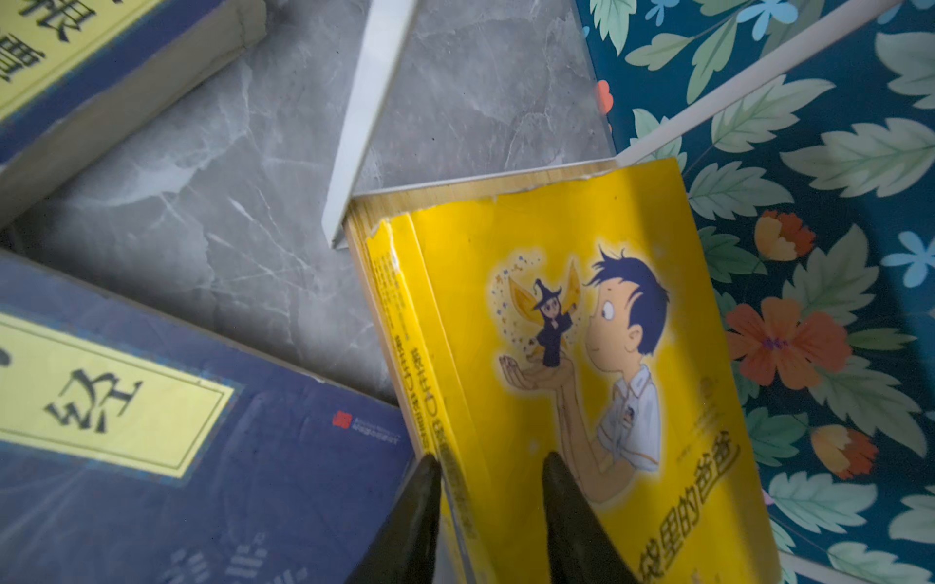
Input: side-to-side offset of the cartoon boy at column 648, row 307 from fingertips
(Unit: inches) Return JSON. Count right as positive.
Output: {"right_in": 2.8}
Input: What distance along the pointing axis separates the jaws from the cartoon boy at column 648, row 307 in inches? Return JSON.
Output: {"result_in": 2.5}
